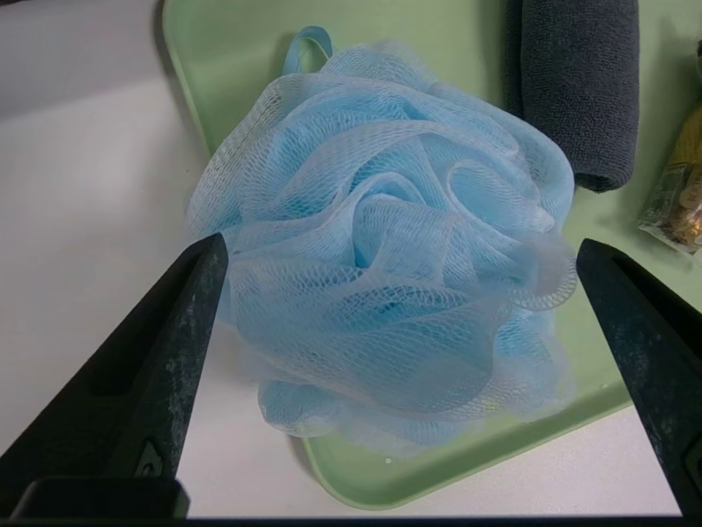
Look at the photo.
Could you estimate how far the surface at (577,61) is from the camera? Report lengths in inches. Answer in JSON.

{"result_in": 8.0}

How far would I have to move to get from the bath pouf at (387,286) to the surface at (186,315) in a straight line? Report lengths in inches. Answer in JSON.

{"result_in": 1.9}

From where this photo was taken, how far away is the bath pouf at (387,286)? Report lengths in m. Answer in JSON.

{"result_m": 0.116}

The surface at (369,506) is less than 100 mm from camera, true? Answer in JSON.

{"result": false}

